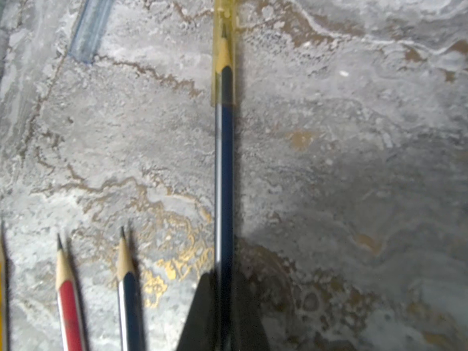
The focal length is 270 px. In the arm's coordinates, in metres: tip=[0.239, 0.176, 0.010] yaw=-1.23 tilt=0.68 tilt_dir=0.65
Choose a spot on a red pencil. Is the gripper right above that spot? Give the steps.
Red pencil: at (74, 346)
Going straight down, the gripper lands at: (230, 290)
Error right in the image ≈ -0.065 m
Error up in the image ≈ -0.027 m
Image right, in the arm's axes = (cos(yaw), sin(yaw)) = (cos(-1.23), sin(-1.23)) = (0.334, -0.942)
Image up, in the arm's axes = (-sin(yaw), cos(yaw)) = (0.942, 0.334)
Move = error right × image right + error up × image up = -0.065 × (0.334, -0.942) + (-0.027) × (0.942, 0.334) = (-0.047, 0.052) m
Goal = tip + move = (0.239, 0.176) + (-0.047, 0.052) = (0.192, 0.228) m
Distance to move = √((-0.047)² + 0.052²) = 0.070 m
Lined up (within 0.02 m)? 0.070 ≥ 0.02, so no
